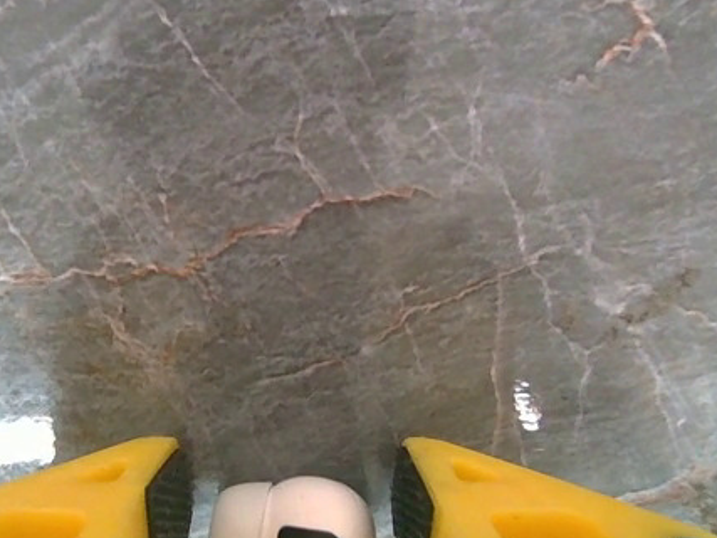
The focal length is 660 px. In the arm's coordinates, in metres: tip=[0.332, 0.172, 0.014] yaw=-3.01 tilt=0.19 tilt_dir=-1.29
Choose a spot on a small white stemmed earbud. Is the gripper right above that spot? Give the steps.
Small white stemmed earbud: pixel (299, 537)
Going straight down, the gripper lands at: (288, 468)
Error right in the image ~ 0.002 m
Error up in the image ~ -0.002 m
Image right, in the arm's axes = (cos(yaw), sin(yaw)) = (cos(-3.01), sin(-3.01)) = (-0.991, -0.131)
Image up, in the arm's axes = (-sin(yaw), cos(yaw)) = (0.131, -0.991)
Move = error right * image right + error up * image up = 0.002 * (-0.991, -0.131) + (-0.002) * (0.131, -0.991) = (-0.002, 0.002) m
Target = tip + move = (0.332, 0.172) + (-0.002, 0.002) = (0.330, 0.174) m
Distance to move = sqrt((-0.002)**2 + 0.002**2) = 0.003 m
Lined up (within 0.02 m)? 0.003 < 0.02, so yes
